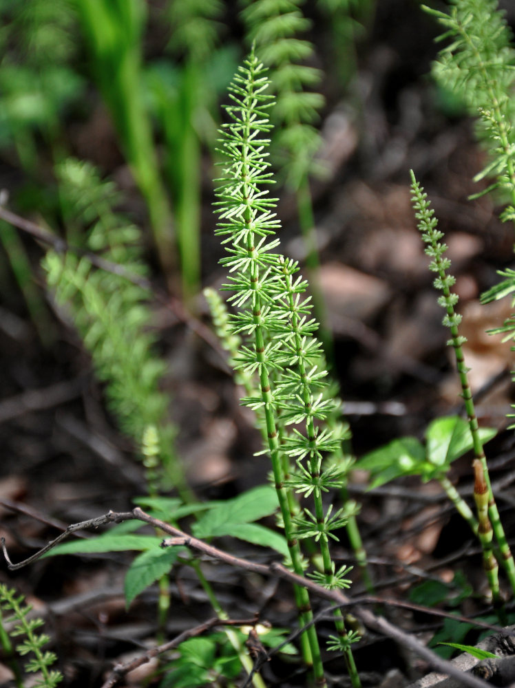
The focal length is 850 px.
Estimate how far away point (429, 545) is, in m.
0.41
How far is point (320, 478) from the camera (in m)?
0.29
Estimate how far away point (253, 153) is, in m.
0.29
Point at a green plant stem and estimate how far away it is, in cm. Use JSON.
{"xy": [274, 435], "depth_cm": 28.8}
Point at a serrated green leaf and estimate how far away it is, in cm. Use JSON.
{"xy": [107, 545], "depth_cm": 32.1}
